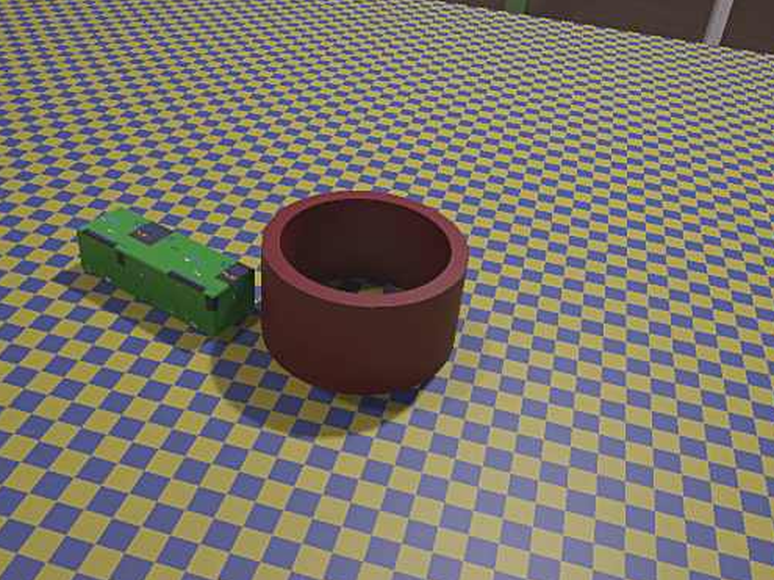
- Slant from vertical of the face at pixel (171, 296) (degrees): 0
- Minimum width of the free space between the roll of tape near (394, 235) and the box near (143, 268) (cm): 0.5
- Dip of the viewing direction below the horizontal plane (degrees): 37
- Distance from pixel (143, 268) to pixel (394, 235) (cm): 12.0
